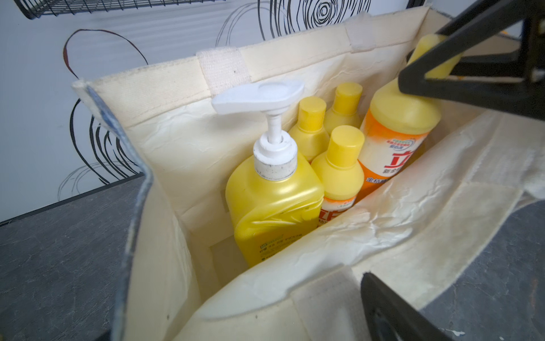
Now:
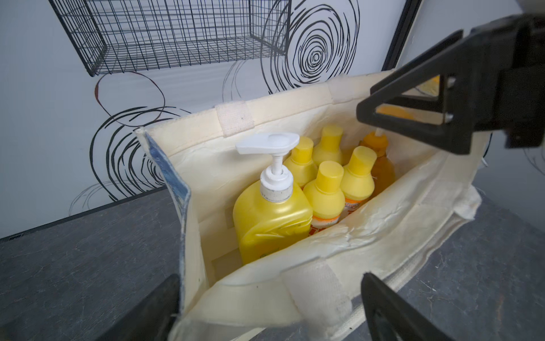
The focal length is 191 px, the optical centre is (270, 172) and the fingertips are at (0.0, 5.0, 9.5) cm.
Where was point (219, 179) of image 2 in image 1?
[210, 155]
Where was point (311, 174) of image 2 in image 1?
[322, 145]
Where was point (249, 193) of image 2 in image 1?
[243, 170]
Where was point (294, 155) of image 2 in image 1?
[301, 121]
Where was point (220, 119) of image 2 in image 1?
[205, 72]
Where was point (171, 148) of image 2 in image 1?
[137, 113]
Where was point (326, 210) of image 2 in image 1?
[340, 189]
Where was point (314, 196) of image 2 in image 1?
[325, 171]
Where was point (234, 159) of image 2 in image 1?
[224, 127]
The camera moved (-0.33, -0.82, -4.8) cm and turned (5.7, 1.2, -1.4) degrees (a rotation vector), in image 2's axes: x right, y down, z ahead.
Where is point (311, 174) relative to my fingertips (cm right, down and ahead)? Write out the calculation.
Match in image 1: (322, 145)
Lens distortion: small
With the camera's turn undone = (322, 145) rotated by (-5.7, -1.2, 1.4) degrees = (318, 165)
Shift in y = 165 − 174 = -9 px, too small to triangulate
Depth by eye ≈ 26.1 cm
Right of the camera = (x − centre x) × depth / focal length = (311 − 270) × 26.1 / 191 = 5.6 cm
Down from the camera = (y − centre y) × depth / focal length = (174 − 172) × 26.1 / 191 = 0.3 cm
Offset = (right, down, depth) − fingertips = (5.6, 0.3, 26.1) − (0.0, 5.0, 9.5) = (5.6, -4.7, 16.6) cm
Is that point where the fingertips would close? no
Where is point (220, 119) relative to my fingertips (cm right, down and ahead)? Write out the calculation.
Match in image 1: (205, 72)
Lens distortion: small
With the camera's turn undone = (205, 72) rotated by (-5.7, -1.2, 1.4) degrees = (206, 93)
Shift in y = 93 − 119 = -26 px
Pixels from centre = 93 − 172 = -79 px
Depth = (focal length × move down − pixels from centre × move ahead) / shift = (191 × (-0.82) − (-79) × (-4.8)) / (-26) = (-156.62 − 379.2) / (-26) = -535.82 / (-26) = 20.6 cm
Right of the camera ≈ -5.4 cm
Down from the camera ≈ -5.4 cm
Offset = (right, down, depth) − fingertips = (-5.4, -5.4, 20.6) − (0.0, 5.0, 9.5) = (-5.4, -10.4, 11.1) cm
Is that point where the fingertips would close? no
